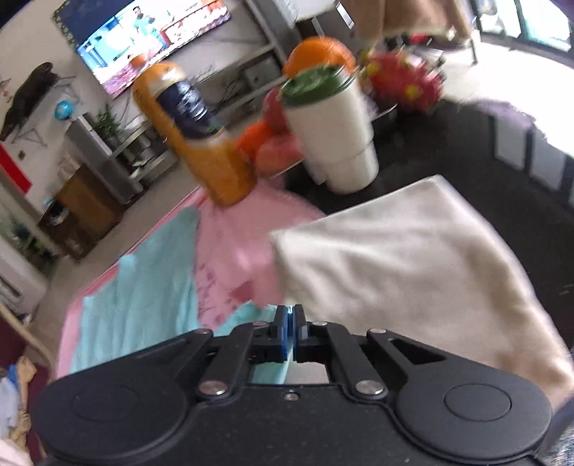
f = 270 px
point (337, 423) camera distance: 4.7 centimeters
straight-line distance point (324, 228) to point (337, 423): 23.4 centimeters
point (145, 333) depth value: 33.0 centimeters
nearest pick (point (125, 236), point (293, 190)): Point (293, 190)
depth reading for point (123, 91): 152.0 centimeters
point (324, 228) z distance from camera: 27.2 centimeters
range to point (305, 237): 26.8 centimeters
